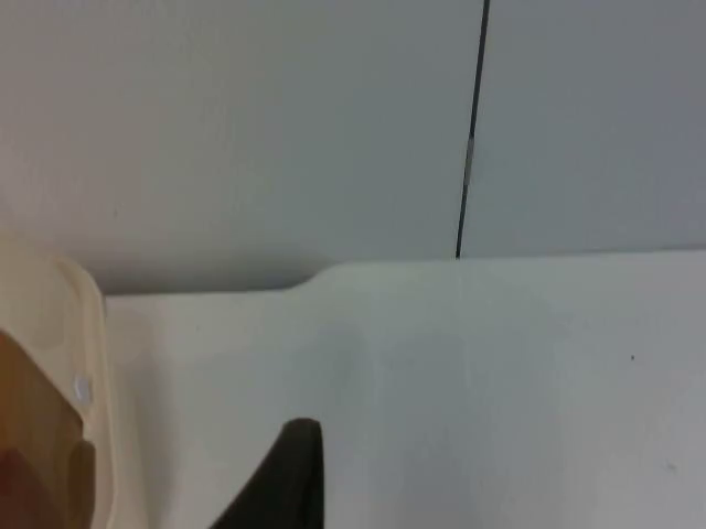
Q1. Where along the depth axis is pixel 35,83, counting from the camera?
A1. 0.454 meters

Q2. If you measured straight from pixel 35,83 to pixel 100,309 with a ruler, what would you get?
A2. 0.161 meters

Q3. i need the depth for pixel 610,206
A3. 0.564 meters

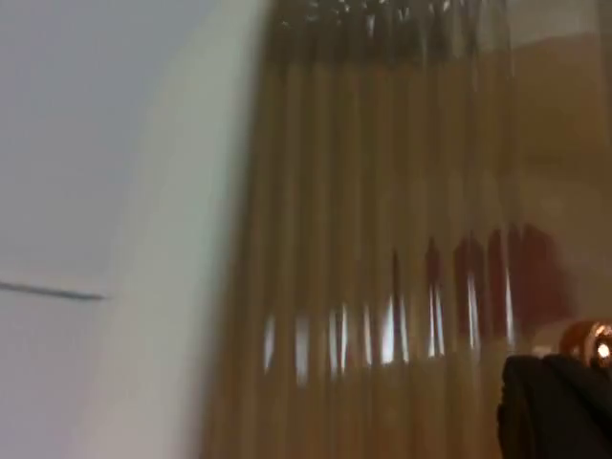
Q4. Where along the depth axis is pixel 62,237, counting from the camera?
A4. 0.382 meters

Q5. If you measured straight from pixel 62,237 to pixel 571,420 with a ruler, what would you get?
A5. 0.353 meters

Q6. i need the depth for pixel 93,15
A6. 0.371 meters

